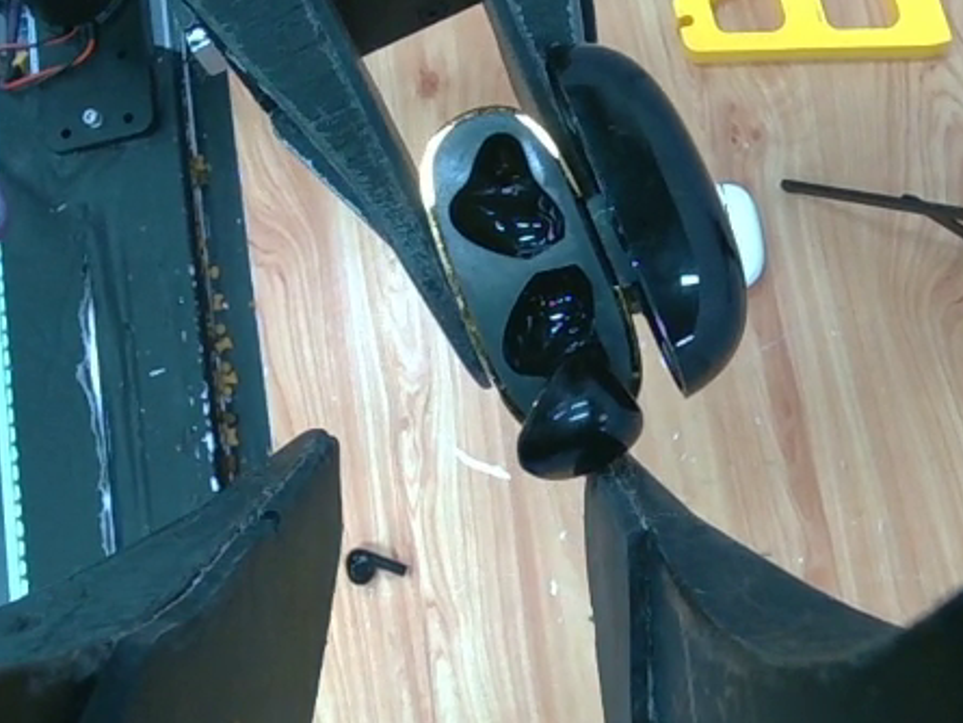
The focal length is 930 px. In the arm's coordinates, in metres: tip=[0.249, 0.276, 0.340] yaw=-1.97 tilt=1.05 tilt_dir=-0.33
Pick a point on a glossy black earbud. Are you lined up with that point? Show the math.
Glossy black earbud: pixel (578, 431)
Where the gripper would land if it went straight down: (576, 486)
Gap right in the image ≈ 0.020 m
Gap up in the image ≈ 0.003 m
Image right, in the arm's axes = (cos(yaw), sin(yaw)) = (cos(-1.97), sin(-1.97)) = (-0.389, -0.921)
Image up, in the arm's axes = (-sin(yaw), cos(yaw)) = (0.921, -0.389)
Move = gap right × image right + gap up × image up = 0.020 × (-0.389, -0.921) + 0.003 × (0.921, -0.389) = (-0.005, -0.020) m
Target = tip + move = (0.249, 0.276) + (-0.005, -0.020) = (0.244, 0.256) m
Length of the move = √((-0.005)² + (-0.020)²) = 0.021 m
Lined up (within 0.02 m)? 0.021 ≥ 0.02, so no
